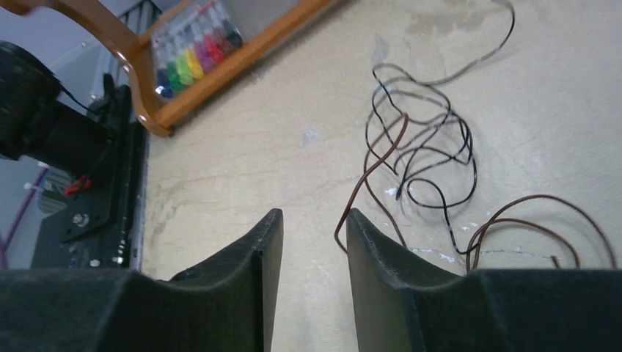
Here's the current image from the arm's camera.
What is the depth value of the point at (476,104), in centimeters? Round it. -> 21
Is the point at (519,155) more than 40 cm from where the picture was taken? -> No.
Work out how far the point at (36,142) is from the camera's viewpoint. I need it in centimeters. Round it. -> 29
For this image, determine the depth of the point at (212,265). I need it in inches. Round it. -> 3
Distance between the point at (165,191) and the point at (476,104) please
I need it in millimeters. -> 279
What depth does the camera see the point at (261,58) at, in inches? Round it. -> 13
